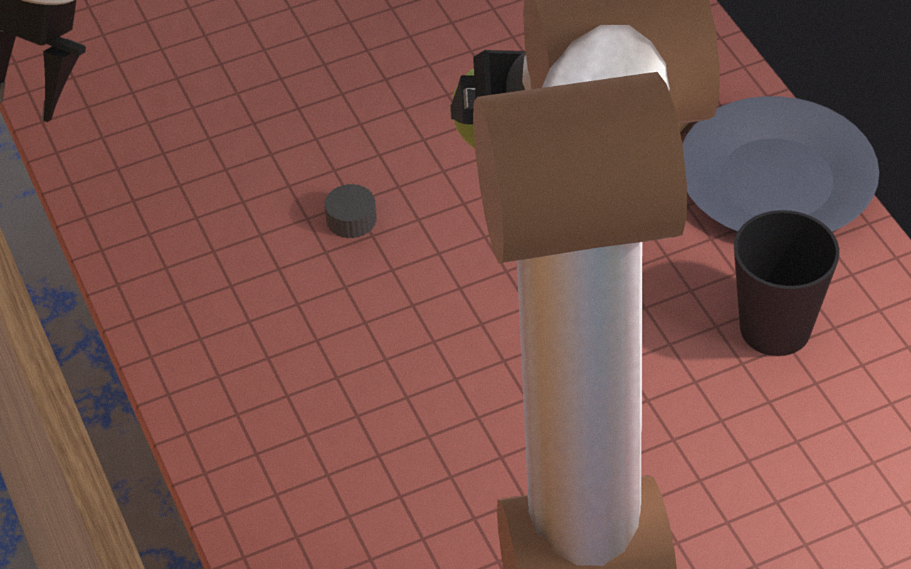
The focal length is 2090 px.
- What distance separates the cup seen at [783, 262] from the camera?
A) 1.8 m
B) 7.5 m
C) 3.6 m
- A
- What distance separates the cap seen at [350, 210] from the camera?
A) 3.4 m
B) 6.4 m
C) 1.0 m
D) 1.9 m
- D
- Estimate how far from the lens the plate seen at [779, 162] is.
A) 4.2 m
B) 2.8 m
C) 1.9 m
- C
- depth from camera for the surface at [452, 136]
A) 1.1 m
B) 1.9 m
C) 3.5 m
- B
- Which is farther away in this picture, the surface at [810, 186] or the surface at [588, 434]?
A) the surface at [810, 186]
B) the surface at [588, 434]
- A
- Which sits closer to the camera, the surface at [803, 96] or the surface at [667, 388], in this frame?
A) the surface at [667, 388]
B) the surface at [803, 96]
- A
